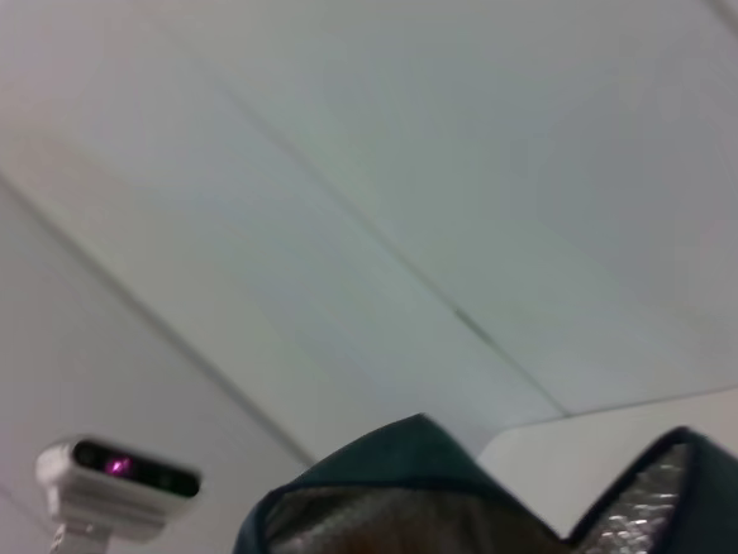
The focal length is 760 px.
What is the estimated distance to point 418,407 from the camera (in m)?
0.875

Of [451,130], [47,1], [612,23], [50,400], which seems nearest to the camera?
[612,23]

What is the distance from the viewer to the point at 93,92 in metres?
0.791

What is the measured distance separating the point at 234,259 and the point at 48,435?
0.611 metres

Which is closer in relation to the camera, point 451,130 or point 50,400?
point 451,130

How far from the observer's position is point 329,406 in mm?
1057

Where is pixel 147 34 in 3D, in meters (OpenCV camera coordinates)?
(-0.183, -0.201, 0.646)

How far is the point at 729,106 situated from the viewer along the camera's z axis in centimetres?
37.9

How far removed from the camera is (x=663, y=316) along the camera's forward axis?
0.524 m

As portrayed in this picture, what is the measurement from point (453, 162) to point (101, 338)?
3.146 feet

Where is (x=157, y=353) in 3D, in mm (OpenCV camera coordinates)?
(-364, 132, 1333)

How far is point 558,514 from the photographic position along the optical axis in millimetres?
616

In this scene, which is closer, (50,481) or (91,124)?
(50,481)

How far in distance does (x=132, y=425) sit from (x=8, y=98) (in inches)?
23.54

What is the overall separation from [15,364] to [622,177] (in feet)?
3.681

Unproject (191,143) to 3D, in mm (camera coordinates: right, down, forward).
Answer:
(-169, -128, 740)

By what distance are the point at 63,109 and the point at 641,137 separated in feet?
2.182

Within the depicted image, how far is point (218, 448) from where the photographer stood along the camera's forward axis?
133.2 cm

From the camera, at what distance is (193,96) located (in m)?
0.674

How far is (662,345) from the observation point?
21.60 inches

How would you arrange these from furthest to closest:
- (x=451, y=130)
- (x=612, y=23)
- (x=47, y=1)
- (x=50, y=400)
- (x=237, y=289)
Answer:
(x=50, y=400), (x=237, y=289), (x=47, y=1), (x=451, y=130), (x=612, y=23)

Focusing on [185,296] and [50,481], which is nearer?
[50,481]

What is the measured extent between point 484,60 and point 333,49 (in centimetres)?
11.7
